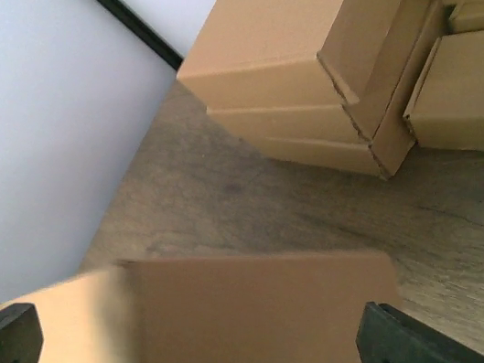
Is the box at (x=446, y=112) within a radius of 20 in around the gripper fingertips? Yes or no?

Yes

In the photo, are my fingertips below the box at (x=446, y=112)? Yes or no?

Yes.

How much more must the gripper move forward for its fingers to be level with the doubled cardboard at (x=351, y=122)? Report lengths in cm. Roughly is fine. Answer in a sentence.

The forward distance from the fingertips along the tool axis to the doubled cardboard at (x=351, y=122) is 25 cm.

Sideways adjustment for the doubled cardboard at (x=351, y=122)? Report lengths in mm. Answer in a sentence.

The sideways correction needed to align the end effector with the doubled cardboard at (x=351, y=122) is 137 mm right.

